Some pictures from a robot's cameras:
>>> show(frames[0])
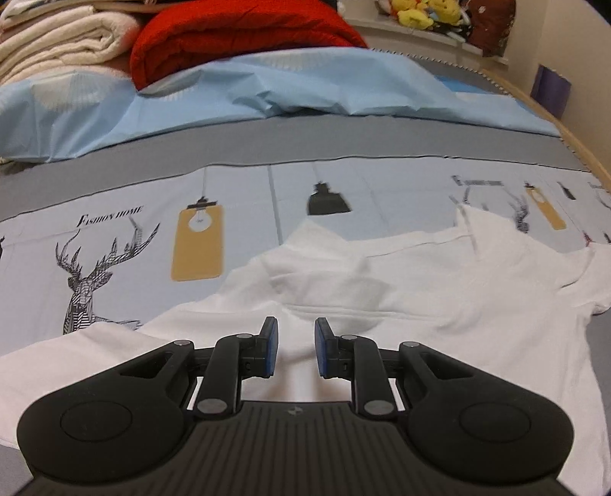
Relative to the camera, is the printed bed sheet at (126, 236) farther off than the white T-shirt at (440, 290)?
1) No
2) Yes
2
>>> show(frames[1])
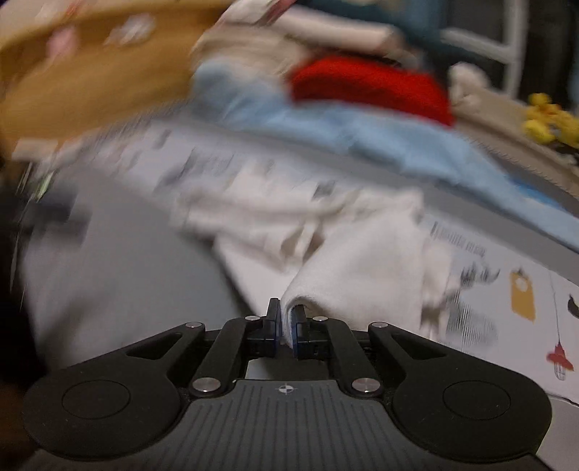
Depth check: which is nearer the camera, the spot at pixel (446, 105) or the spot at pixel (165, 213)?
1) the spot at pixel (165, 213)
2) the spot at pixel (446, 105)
1
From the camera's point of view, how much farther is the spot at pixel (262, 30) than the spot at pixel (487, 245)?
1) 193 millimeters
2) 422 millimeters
2
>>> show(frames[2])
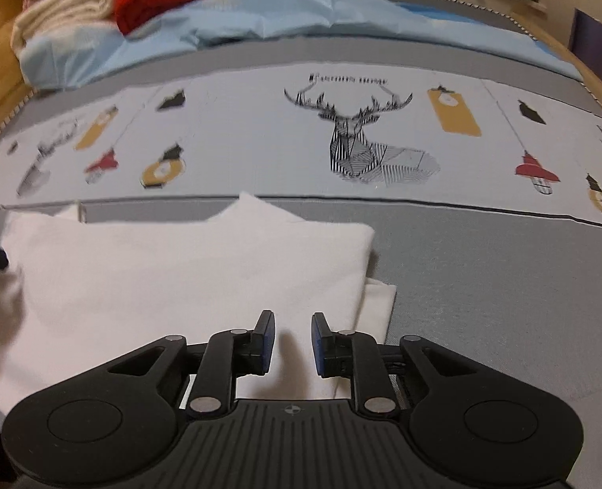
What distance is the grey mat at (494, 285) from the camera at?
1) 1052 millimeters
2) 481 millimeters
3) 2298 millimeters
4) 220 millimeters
4
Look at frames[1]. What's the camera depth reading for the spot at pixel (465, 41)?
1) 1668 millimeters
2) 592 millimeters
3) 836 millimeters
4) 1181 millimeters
4
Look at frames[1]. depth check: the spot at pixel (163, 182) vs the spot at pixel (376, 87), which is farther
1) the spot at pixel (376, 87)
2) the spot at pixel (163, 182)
1
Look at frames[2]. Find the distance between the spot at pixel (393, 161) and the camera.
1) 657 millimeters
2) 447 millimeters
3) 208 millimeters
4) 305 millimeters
4
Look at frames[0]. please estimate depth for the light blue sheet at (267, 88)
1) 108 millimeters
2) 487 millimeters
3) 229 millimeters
2
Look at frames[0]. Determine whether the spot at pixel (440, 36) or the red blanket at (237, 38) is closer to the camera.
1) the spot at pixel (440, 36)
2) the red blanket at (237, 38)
2
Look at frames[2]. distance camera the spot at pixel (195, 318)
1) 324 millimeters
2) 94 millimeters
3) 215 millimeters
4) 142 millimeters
3
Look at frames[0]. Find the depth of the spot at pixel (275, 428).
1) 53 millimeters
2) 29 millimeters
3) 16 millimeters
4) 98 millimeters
1
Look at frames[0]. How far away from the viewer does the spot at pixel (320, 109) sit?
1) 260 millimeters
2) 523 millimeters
2
